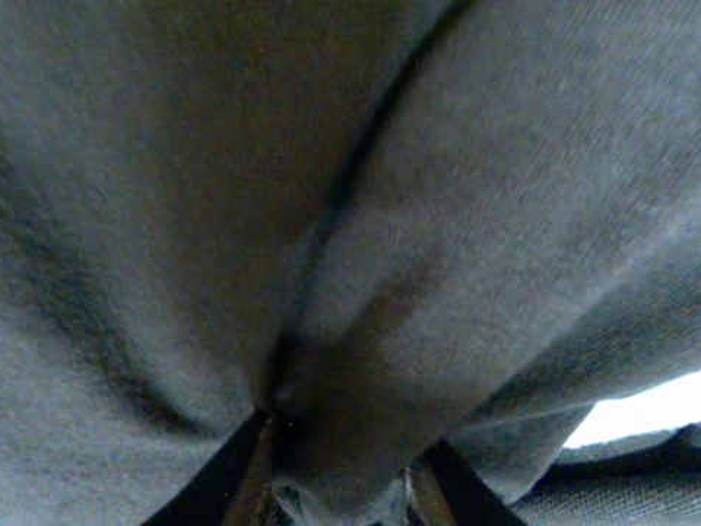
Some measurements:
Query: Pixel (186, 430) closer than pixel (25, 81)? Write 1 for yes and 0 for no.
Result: 0
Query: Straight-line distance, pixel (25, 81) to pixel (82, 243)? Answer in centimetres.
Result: ~2.6 centimetres
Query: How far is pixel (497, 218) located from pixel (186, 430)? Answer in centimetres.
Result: ~7.4 centimetres
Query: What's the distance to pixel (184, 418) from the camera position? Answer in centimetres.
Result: ~9.5 centimetres
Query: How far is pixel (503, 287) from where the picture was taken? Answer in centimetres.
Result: ~7.1 centimetres
